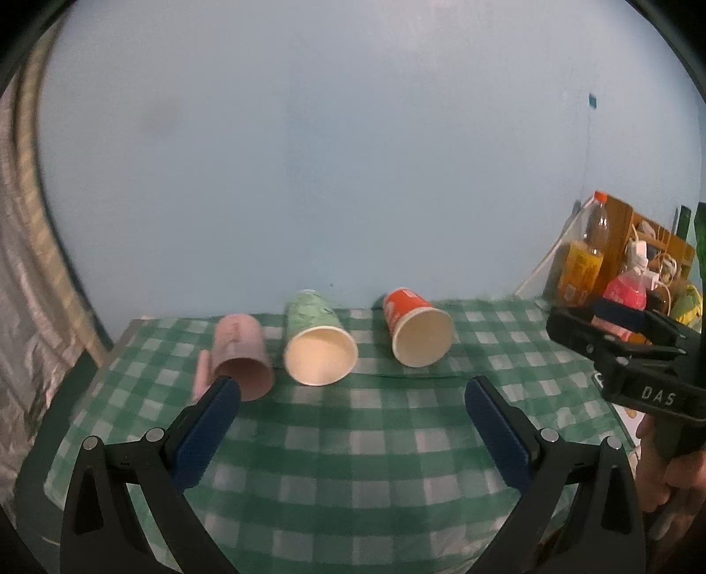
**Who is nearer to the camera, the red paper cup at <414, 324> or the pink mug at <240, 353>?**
The pink mug is nearer the lens.

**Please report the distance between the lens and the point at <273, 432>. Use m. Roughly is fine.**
I'd say 0.27 metres.

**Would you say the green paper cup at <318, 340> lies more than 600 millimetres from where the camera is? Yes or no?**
No

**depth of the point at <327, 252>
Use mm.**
Looks like 415 millimetres.

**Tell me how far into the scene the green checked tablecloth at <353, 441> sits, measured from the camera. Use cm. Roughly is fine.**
The camera is 26 centimetres from the green checked tablecloth at <353, 441>.

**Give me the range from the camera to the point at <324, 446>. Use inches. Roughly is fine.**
That's 10 inches.

